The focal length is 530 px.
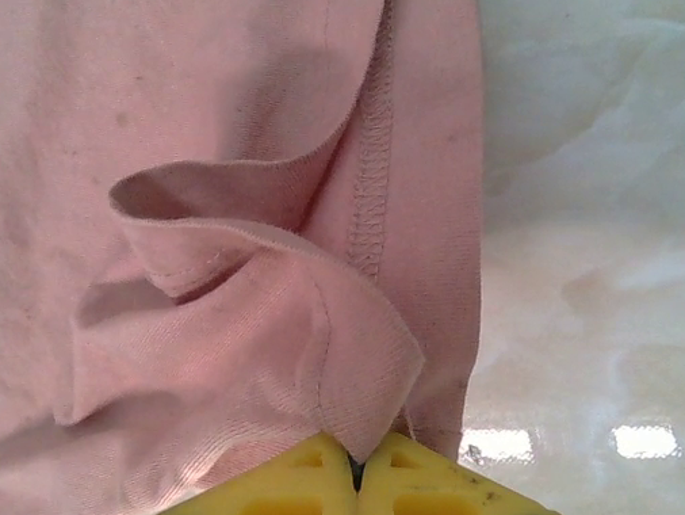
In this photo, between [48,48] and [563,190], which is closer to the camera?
[563,190]

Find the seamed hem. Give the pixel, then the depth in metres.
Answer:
[371,174], 0.127 metres

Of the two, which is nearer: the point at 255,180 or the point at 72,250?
the point at 255,180

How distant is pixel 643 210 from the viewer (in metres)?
0.133

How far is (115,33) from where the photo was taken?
166 mm

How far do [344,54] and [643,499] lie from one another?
147 mm

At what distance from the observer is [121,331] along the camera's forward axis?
0.153 meters

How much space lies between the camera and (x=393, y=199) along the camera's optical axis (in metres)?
0.123

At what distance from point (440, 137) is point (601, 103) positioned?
0.142 ft

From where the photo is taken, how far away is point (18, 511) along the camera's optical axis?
19.9cm

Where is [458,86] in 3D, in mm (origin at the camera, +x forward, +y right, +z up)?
(130, 28, 42)

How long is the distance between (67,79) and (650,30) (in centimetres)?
17.0

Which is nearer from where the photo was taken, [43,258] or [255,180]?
[255,180]

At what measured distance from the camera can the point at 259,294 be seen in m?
0.129

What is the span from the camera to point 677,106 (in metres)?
0.127

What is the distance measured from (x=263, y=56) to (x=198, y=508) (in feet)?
0.401

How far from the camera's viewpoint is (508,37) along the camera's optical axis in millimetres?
135

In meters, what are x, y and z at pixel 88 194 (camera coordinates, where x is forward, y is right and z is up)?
(0.177, -0.084, 0.021)
